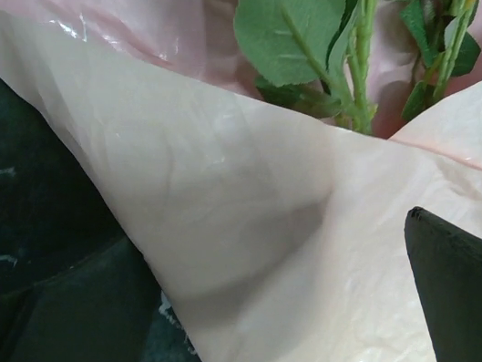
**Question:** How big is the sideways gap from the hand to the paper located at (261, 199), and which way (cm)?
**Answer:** Left 0.9 cm.

